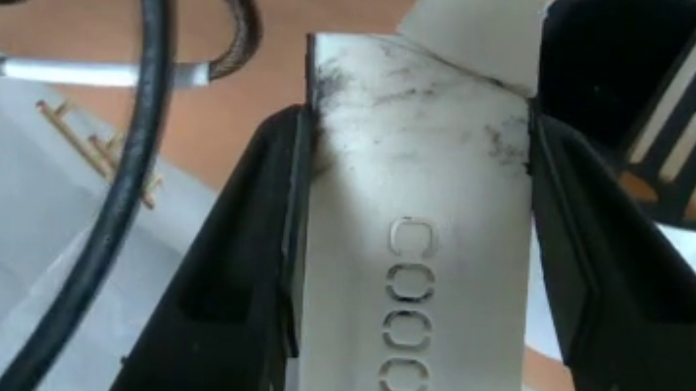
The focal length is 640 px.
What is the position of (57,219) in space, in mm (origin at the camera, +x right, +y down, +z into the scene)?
(-581, 47, 1304)

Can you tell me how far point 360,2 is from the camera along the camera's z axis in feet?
2.021

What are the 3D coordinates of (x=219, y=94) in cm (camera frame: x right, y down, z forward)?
(-11.6, -9.2, 57.6)

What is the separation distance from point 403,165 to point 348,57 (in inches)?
1.22

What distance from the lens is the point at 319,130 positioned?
15.4 cm

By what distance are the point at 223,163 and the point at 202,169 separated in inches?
0.77

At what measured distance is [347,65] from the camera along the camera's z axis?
6.24 inches

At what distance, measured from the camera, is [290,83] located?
1.869 ft

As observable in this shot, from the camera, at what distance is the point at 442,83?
0.156m

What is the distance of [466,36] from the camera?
6.12 inches

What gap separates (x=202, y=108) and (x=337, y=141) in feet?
1.461

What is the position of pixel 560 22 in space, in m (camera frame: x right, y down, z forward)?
(0.104, -0.085, 0.301)

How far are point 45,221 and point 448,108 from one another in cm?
128.9

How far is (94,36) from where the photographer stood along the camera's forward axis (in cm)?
64.8

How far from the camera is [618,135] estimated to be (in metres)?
0.285

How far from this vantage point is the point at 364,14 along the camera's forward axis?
1.983 feet

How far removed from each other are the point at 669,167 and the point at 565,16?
88 mm
